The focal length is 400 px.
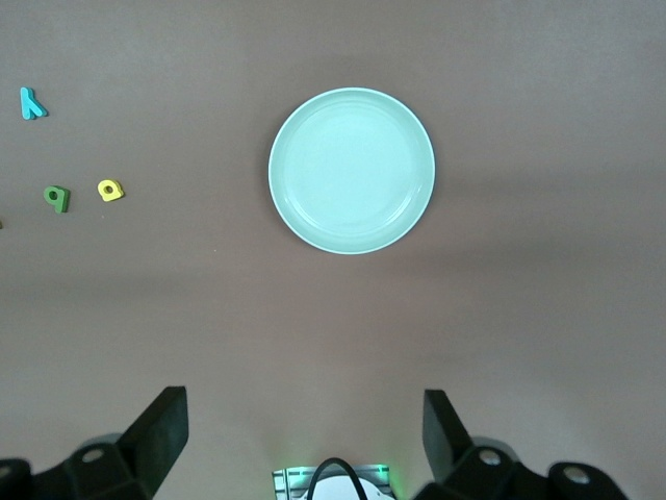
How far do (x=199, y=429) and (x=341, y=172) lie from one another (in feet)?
1.53

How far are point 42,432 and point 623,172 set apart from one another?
0.93m

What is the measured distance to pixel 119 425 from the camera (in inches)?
25.02

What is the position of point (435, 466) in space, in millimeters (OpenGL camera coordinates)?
(32, -70, -130)

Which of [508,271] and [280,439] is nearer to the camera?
[508,271]

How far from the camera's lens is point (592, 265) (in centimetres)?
55.3

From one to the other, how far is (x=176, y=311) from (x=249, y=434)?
0.24 metres

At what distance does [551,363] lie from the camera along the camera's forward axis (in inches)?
23.93

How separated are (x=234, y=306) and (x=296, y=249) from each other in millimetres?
123

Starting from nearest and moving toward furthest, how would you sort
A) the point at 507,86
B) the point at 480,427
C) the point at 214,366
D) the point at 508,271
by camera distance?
the point at 507,86
the point at 508,271
the point at 214,366
the point at 480,427

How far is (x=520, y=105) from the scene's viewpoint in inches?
18.86

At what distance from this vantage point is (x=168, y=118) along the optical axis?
0.48 m

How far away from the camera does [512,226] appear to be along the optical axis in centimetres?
53.1

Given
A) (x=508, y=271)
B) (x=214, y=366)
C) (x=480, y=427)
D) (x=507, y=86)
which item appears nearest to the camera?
(x=507, y=86)

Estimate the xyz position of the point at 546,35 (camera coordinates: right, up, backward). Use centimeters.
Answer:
(24.0, 24.5, -45.4)

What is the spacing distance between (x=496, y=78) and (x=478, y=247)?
210 mm

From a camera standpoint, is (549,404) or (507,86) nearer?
(507,86)

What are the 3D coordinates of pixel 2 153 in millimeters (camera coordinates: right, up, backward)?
(-407, 120, -487)

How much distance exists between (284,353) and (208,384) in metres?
0.13

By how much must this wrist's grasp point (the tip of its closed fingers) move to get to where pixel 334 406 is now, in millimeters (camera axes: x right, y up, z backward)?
(9, -183, -466)

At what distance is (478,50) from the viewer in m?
0.46

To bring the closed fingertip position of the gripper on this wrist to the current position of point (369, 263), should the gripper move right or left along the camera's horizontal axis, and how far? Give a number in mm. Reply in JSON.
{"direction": "right", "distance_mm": 57}

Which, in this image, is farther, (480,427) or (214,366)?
(480,427)

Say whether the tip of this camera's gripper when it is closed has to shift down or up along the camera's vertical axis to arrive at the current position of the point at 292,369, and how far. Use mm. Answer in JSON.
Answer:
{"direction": "down", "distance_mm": 117}

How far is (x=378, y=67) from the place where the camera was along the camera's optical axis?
0.46m

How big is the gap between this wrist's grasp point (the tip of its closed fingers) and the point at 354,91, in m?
0.38

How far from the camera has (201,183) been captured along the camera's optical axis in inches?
19.85
